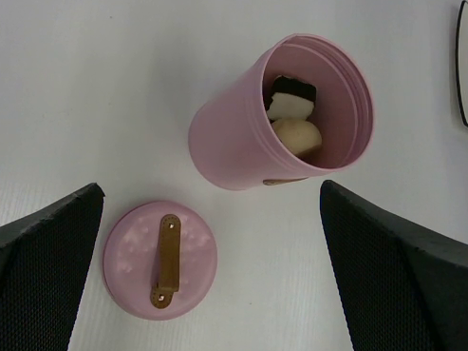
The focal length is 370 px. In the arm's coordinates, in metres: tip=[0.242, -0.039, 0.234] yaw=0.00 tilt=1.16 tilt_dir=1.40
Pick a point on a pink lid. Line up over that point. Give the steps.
Pink lid: pixel (131, 261)
Spot straight below the gripper: (130, 217)
Offset right in the picture ≈ 0.002 m
Offset up in the picture ≈ -0.037 m
Picture right, in the arm's axes = (cos(yaw), sin(yaw)) = (cos(0.00), sin(0.00)) = (1.000, 0.000)
Picture up, in the arm's axes = (-sin(yaw), cos(yaw)) = (0.000, 1.000)
Move = offset right × picture right + offset up × picture up = 0.002 × (1.000, 0.000) + (-0.037) × (0.000, 1.000) = (0.002, -0.037) m
Target = tip + move = (0.242, -0.039) + (0.002, -0.037) = (0.244, -0.076) m
Length of the move = √(0.002² + (-0.037)²) = 0.037 m
Lined up to begin with (within 0.02 m)? 0.037 ≥ 0.02, so no
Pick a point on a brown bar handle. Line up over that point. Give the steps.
Brown bar handle: pixel (169, 280)
Spot straight below the gripper: (130, 217)
Offset right in the picture ≈ 0.034 m
Offset up in the picture ≈ -0.053 m
Picture right, in the arm's axes = (cos(yaw), sin(yaw)) = (cos(0.00), sin(0.00)) = (1.000, 0.000)
Picture up, in the arm's axes = (-sin(yaw), cos(yaw)) = (0.000, 1.000)
Move = offset right × picture right + offset up × picture up = 0.034 × (1.000, 0.000) + (-0.053) × (0.000, 1.000) = (0.034, -0.053) m
Target = tip + move = (0.242, -0.039) + (0.034, -0.053) = (0.276, -0.092) m
Length of the move = √(0.034² + (-0.053)²) = 0.063 m
Lined up to begin with (within 0.02 m)? 0.063 ≥ 0.02, so no
